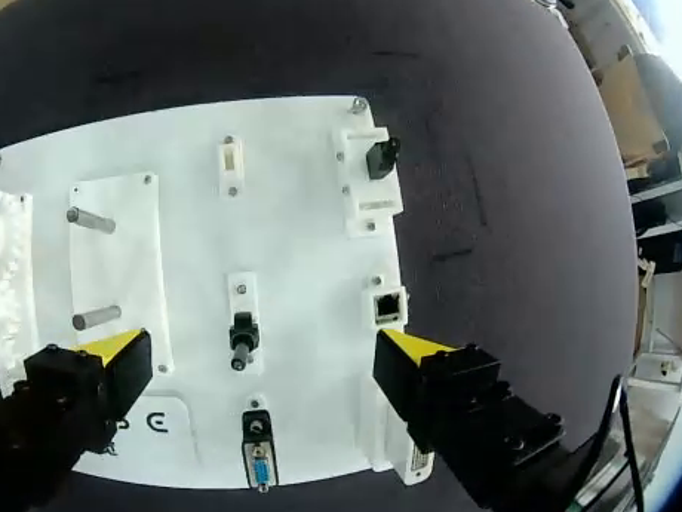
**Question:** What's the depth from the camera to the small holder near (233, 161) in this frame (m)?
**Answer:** 0.156 metres

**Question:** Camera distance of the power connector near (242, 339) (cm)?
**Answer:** 12.7 centimetres

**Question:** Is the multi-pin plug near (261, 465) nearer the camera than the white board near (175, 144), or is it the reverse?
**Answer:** The multi-pin plug

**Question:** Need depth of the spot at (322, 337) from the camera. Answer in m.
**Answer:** 0.179 metres

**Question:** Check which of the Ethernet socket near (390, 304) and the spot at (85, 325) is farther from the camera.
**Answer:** The Ethernet socket near (390, 304)

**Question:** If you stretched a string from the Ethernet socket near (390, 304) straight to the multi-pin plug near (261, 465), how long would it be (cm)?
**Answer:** 10.7 centimetres

